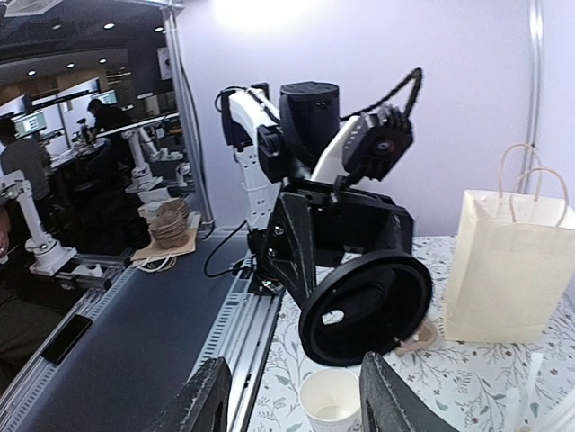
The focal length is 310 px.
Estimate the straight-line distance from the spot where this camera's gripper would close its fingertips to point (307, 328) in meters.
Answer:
0.08

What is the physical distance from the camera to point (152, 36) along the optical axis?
0.84 metres

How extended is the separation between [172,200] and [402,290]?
3.276 feet

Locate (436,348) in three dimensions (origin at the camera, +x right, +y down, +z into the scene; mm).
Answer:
(281, 257, 500)

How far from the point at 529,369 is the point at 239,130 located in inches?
28.53

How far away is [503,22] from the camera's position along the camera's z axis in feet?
1.86

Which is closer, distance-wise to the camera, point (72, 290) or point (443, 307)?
point (443, 307)

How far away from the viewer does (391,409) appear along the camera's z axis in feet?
0.22

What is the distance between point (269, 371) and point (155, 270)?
1.599ft

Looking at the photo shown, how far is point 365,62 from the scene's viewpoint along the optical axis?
2.311 feet

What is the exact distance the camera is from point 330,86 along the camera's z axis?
0.27 m

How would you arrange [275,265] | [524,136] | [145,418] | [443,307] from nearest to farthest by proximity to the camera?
1. [275,265]
2. [145,418]
3. [443,307]
4. [524,136]

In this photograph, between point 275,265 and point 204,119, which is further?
point 204,119

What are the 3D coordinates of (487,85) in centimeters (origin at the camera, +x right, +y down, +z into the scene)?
(54.0, -35.0, 66.2)

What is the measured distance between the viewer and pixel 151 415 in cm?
42.6

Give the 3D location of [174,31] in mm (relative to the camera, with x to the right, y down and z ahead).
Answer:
(-324, -516, 725)

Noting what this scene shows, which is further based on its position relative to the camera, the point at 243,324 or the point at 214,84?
the point at 214,84

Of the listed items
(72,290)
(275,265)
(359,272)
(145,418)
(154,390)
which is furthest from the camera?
(72,290)

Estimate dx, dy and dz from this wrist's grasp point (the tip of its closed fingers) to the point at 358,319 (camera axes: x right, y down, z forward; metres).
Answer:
(0.046, 0.019, 0.104)

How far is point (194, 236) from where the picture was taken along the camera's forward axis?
38.34 inches

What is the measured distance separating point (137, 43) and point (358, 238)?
3.240 feet

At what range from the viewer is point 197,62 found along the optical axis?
2.526 feet

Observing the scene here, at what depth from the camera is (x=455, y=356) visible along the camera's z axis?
47.3 centimetres

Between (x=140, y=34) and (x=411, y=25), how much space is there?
842mm

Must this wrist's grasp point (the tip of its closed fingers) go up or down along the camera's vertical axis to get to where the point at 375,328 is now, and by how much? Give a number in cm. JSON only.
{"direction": "down", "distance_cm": 2.9}

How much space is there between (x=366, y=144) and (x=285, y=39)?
25.90 inches

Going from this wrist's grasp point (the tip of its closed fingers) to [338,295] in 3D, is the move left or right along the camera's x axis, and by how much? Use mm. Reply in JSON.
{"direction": "right", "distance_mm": 28}
